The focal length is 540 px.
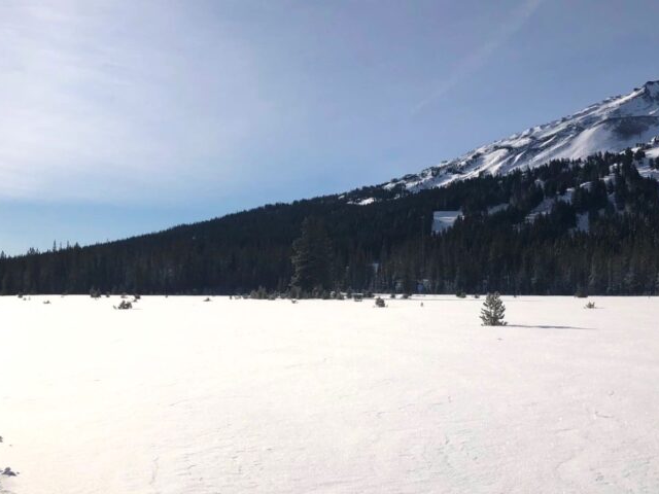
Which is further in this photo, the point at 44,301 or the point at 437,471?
the point at 44,301

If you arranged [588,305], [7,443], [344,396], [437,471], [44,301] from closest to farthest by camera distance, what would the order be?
[437,471]
[7,443]
[344,396]
[588,305]
[44,301]

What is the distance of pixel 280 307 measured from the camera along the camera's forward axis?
37.3 m

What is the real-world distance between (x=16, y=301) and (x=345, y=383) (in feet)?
190

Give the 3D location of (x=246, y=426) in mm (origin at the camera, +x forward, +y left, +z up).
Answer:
(6905, 1017, -2248)

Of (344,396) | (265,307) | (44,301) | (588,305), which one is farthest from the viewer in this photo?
(44,301)

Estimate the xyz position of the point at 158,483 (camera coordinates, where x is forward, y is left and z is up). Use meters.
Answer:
(5.05, 1.53, -2.13)

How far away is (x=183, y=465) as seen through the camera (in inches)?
216

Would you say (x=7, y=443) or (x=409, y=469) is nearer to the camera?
(x=409, y=469)

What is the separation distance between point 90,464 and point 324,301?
144 feet

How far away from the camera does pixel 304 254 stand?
5945 cm

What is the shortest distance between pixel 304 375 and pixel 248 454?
4.64 m

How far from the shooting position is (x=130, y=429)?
6.95 meters

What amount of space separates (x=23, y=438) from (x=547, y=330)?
616 inches

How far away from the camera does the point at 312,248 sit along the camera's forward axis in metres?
59.6

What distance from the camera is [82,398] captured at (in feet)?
29.0

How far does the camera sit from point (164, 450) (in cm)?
602

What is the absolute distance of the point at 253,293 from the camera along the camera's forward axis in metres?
62.4

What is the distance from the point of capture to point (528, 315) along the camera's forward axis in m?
26.5

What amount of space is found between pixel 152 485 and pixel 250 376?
215 inches

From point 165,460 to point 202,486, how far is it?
3.04ft

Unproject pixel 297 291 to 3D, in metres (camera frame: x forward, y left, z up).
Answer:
(57.31, 3.25, -4.71)

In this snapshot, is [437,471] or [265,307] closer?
[437,471]
